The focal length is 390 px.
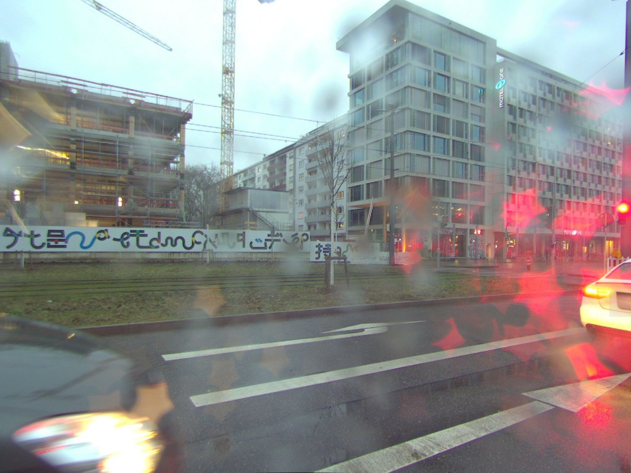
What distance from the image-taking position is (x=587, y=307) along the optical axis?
5741 mm

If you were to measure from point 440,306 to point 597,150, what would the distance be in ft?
303

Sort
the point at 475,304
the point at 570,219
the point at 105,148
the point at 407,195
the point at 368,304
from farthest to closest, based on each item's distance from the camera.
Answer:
1. the point at 570,219
2. the point at 407,195
3. the point at 105,148
4. the point at 475,304
5. the point at 368,304

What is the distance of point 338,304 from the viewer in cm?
804

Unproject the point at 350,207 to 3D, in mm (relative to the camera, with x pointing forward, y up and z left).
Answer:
(73931, 5210, -6527)

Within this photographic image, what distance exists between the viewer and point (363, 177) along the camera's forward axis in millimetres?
63464

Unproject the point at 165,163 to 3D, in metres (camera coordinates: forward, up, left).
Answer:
(50.86, 9.27, 19.92)

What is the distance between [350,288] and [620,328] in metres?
6.99

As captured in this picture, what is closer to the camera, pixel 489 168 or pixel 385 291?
pixel 385 291

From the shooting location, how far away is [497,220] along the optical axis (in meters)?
64.6

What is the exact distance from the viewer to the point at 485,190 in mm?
65266

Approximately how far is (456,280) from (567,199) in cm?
7368

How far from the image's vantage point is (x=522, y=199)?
222 feet

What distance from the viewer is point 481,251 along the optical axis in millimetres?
64742

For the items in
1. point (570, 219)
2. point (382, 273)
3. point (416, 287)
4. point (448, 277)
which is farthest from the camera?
point (570, 219)

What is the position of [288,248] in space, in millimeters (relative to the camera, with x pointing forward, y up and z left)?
(39200, -1221, 2763)

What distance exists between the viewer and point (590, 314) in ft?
18.7

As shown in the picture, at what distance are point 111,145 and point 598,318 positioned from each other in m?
47.9

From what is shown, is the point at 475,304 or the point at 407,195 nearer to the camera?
the point at 475,304

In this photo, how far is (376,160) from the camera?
61.1 meters

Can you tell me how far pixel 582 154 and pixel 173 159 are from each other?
76666mm

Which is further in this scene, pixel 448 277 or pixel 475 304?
pixel 448 277

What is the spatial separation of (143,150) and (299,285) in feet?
131
